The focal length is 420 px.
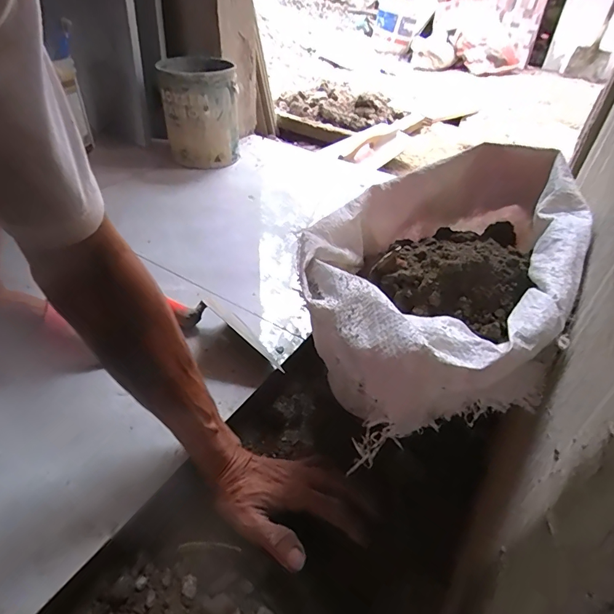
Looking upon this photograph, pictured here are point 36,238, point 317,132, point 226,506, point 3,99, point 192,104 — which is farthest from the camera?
point 317,132

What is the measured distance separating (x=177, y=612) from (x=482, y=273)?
1.362ft

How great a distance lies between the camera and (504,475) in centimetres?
31.5

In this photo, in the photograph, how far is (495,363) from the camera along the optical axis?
26.9 cm

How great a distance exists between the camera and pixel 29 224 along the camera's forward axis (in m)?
0.270

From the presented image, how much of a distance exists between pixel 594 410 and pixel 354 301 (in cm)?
18.7

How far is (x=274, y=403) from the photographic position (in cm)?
53.4

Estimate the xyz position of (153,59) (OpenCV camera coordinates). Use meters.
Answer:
(-0.374, -0.604, 1.017)

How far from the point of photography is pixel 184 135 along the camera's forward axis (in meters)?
0.970

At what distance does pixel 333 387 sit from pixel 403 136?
42.95 inches

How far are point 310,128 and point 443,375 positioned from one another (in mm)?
1308

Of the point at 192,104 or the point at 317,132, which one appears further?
the point at 317,132

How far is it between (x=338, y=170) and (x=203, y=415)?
3.336 feet

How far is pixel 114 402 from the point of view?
47.7 cm

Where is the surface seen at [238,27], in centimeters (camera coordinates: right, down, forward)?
(-16.9, -68.7, 102.6)

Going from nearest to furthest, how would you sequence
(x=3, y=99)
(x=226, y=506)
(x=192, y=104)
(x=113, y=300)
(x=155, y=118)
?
(x=3, y=99) < (x=113, y=300) < (x=226, y=506) < (x=192, y=104) < (x=155, y=118)

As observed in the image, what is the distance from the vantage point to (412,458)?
1.543 ft

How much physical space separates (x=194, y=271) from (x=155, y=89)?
0.679 metres

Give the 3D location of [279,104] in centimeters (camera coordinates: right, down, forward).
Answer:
(-9.8, -72.6, 149.2)

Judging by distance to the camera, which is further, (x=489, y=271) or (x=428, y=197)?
(x=428, y=197)

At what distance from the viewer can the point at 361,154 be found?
125.4 cm

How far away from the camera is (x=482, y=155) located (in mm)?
491

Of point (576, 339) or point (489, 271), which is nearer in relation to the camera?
point (576, 339)
